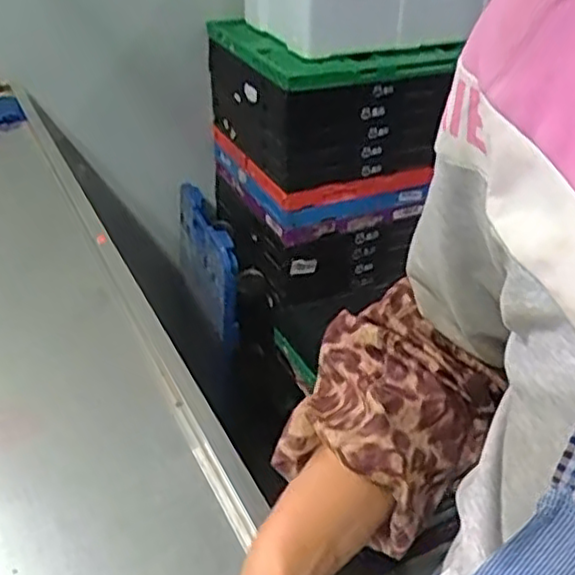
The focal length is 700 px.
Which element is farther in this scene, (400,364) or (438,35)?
(438,35)

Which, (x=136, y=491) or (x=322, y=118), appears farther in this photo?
(x=322, y=118)

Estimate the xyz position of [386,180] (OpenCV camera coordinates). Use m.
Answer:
(0.202, -0.218, 1.430)

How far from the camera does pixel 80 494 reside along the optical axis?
60.1 centimetres

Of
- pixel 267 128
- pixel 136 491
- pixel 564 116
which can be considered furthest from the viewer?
pixel 267 128

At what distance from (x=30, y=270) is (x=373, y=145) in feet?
2.188

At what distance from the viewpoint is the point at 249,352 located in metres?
1.511

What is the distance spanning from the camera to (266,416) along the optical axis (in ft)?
5.191

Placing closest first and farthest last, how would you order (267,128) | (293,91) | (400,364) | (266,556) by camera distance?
1. (266,556)
2. (400,364)
3. (293,91)
4. (267,128)

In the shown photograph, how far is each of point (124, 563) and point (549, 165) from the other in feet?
1.462

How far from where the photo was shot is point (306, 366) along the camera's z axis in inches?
58.11

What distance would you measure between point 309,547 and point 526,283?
0.657 ft

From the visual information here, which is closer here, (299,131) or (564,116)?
(564,116)

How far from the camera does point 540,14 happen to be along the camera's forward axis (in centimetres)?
24.4

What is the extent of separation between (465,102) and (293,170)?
1.042 m

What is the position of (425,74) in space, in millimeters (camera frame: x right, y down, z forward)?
(268, -413, 1365)

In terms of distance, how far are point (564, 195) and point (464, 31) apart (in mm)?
1262

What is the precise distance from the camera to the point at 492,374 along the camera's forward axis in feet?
1.337

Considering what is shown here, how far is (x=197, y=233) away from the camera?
147.6 centimetres

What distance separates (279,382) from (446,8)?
0.855 meters

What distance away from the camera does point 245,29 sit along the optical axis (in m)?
1.328

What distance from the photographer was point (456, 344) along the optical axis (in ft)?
1.342

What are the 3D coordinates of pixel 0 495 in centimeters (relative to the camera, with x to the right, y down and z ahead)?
(-23.4, 17.0, 58.3)
